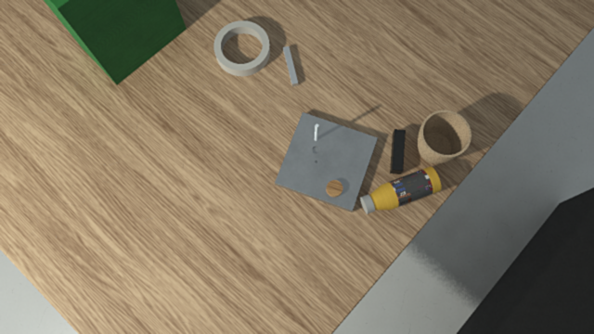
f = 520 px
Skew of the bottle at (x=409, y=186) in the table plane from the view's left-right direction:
21°
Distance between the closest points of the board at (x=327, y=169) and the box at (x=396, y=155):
3 centimetres
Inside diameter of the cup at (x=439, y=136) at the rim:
7 centimetres
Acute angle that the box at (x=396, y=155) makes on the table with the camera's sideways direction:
83°
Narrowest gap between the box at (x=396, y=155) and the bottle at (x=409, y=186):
1 centimetre
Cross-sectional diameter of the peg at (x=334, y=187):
3 centimetres
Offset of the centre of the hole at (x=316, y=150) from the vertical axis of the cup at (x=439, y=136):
21 centimetres
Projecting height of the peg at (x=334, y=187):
1 centimetre
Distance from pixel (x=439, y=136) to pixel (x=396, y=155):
9 centimetres
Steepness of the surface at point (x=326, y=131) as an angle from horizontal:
0°
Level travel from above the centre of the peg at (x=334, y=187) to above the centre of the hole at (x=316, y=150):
8 centimetres
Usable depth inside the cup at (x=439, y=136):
7 centimetres
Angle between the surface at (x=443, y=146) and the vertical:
90°
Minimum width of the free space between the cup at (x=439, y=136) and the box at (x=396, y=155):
2 centimetres
